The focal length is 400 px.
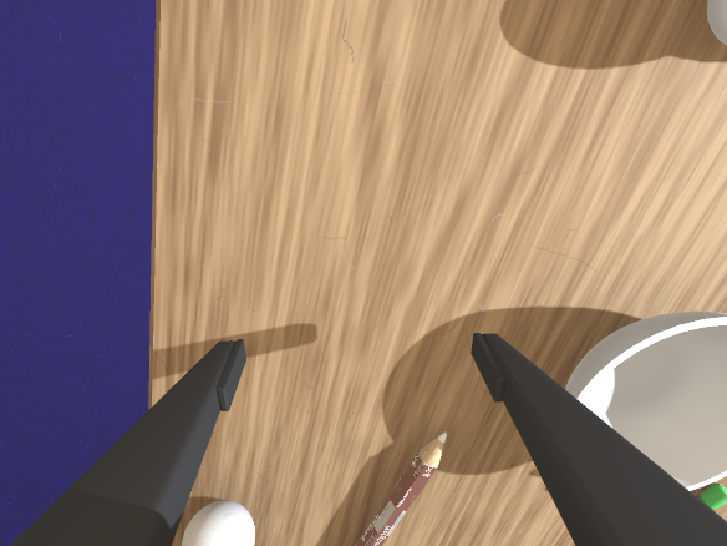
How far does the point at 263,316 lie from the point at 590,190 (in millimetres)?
117

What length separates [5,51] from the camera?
89.9 centimetres

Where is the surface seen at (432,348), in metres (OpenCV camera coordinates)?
(0.026, 0.028, 0.151)

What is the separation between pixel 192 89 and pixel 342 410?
0.125 m

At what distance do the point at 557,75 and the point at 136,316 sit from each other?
4.367ft

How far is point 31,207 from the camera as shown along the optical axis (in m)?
1.049

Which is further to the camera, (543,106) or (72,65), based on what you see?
(72,65)

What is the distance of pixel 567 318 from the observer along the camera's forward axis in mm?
149

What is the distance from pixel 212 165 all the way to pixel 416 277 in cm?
7.4

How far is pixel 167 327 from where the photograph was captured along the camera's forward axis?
14.1 centimetres

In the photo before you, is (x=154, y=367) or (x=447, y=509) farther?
(x=447, y=509)

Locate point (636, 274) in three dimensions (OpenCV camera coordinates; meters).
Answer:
(0.097, 0.001, 0.143)

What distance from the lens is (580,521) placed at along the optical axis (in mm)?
70

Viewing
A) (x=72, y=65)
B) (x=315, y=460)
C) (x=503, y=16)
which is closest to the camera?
(x=503, y=16)

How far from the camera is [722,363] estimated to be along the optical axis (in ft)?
0.492

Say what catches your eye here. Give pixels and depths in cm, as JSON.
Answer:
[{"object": "bowl", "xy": [680, 392], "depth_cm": 16.1}, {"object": "pencil", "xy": [396, 505], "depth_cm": 17.4}, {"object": "bulb", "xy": [218, 539], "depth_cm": 15.8}]

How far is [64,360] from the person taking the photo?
49.46 inches

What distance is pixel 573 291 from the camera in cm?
14.4
